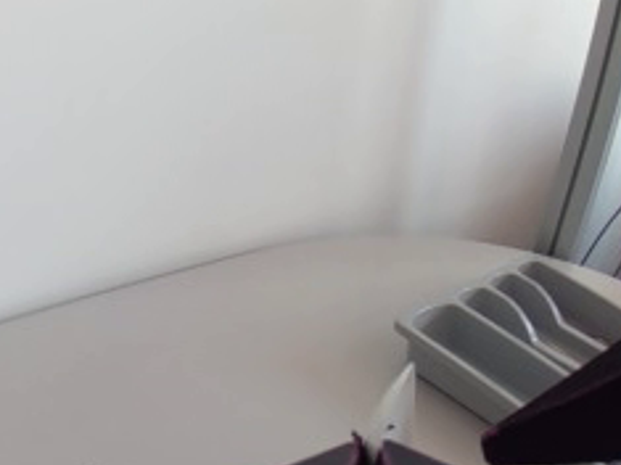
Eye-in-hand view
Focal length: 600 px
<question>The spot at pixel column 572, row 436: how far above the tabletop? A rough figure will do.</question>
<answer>30 centimetres</answer>
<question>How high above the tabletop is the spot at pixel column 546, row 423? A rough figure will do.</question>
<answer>30 centimetres</answer>
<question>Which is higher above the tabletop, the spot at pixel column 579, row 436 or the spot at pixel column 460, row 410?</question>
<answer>The spot at pixel column 579, row 436</answer>
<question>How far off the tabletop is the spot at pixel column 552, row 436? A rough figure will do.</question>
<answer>30 centimetres</answer>
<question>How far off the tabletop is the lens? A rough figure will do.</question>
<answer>39 centimetres</answer>
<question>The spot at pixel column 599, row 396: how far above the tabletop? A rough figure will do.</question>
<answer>31 centimetres</answer>
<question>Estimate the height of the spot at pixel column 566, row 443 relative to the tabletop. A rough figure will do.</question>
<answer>29 centimetres</answer>
